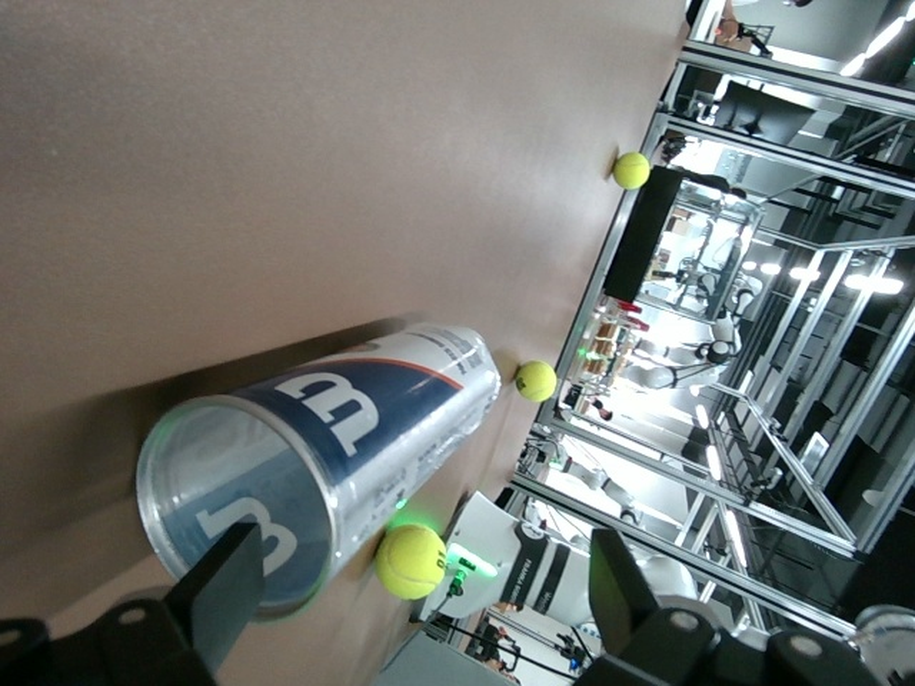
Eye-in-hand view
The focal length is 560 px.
Edge to edge, the can spans 0.070 m.
The tennis ball located at column 411, row 550 has a width of 0.064 m.
The depth of the can is 0.173 m.
The distance from the camera to the tennis ball located at column 411, row 550 is 0.499 m.
